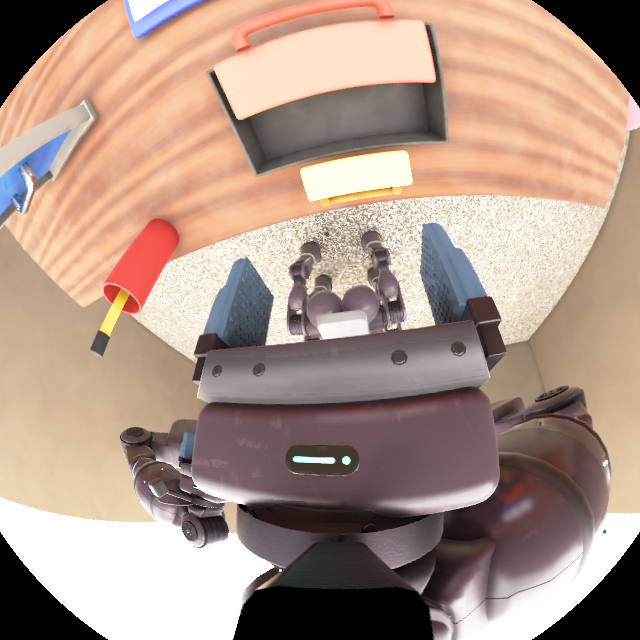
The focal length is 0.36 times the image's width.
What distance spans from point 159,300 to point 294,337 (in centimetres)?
129.8

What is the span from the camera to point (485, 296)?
2.69 inches

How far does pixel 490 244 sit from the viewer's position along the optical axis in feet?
3.687

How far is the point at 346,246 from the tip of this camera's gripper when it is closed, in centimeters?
120.1

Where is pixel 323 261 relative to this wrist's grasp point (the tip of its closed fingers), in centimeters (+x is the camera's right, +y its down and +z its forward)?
(1.1, -31.9, 123.1)

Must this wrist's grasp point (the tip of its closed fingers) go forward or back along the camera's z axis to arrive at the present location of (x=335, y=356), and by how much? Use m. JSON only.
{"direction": "back", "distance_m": 0.060}

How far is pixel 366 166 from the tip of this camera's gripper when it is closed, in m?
0.115

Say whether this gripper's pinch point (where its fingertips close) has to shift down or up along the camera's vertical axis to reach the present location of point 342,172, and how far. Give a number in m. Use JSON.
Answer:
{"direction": "up", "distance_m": 0.099}

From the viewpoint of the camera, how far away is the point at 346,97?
160 millimetres

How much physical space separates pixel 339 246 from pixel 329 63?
1.184 metres

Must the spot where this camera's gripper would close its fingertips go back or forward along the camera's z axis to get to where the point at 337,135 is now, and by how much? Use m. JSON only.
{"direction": "forward", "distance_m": 0.073}

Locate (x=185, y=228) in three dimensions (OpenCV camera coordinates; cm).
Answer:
(-21.4, -14.6, 30.6)

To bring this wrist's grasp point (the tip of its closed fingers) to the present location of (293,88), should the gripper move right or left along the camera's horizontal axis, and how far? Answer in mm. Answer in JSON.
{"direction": "left", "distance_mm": 31}

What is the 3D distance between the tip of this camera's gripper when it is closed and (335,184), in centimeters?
10.6

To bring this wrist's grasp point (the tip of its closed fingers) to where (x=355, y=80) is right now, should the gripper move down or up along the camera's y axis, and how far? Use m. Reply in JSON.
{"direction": "up", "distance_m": 0.158}

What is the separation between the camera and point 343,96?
16.0 centimetres

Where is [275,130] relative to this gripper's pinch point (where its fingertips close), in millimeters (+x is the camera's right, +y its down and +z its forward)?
(-60, -179, 67)

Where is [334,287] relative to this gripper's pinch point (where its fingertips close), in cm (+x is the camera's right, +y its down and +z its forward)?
(8.8, -18.7, 142.2)

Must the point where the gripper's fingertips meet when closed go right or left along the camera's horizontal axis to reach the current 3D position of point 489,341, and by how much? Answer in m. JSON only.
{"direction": "right", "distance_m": 0.045}

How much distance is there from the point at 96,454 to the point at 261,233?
242.6 cm
